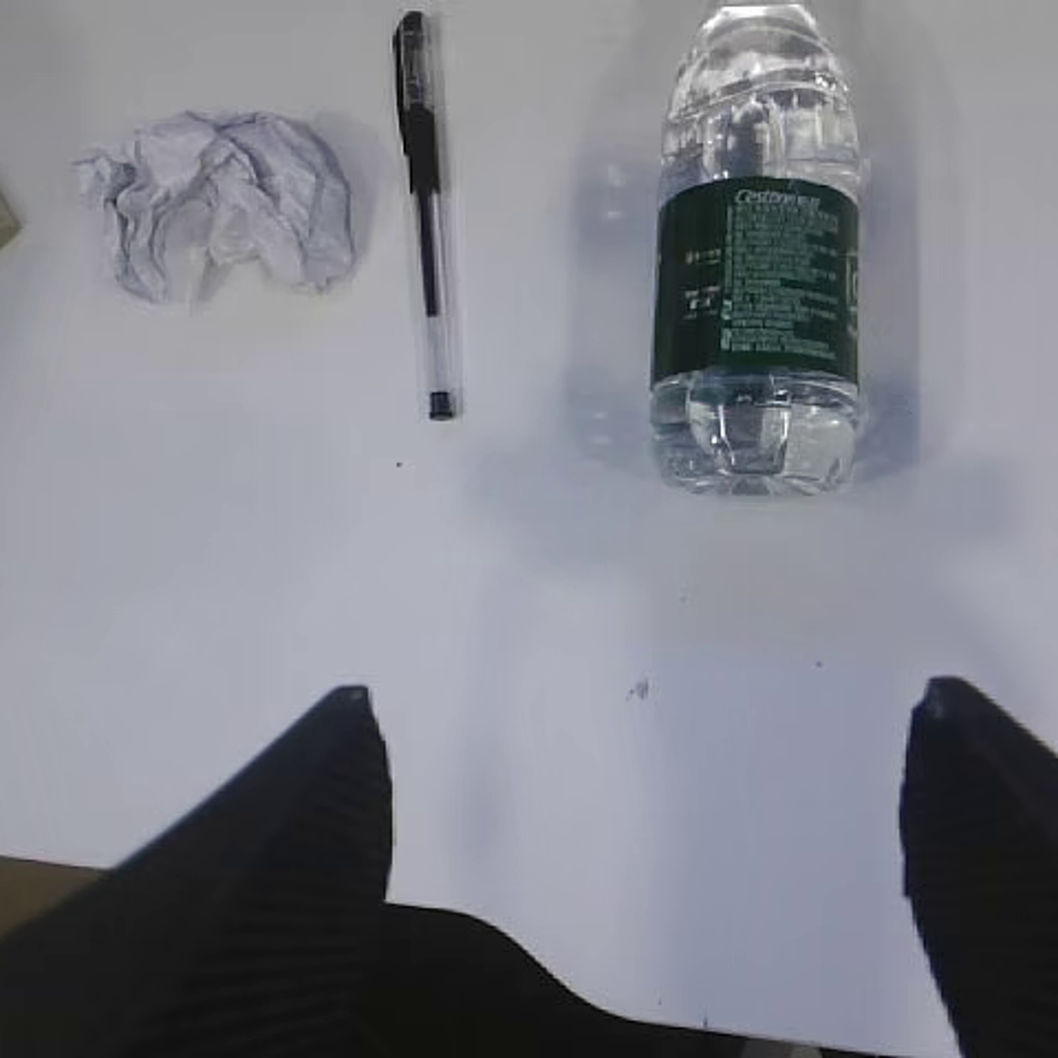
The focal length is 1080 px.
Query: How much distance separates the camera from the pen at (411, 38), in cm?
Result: 38.9 centimetres
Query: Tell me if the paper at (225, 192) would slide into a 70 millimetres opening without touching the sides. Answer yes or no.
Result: yes
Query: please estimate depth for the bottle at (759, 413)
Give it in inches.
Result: 11.5 inches
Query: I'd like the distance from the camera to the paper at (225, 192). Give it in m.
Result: 0.362 metres
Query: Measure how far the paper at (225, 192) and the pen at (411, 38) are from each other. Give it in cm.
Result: 8.8 centimetres
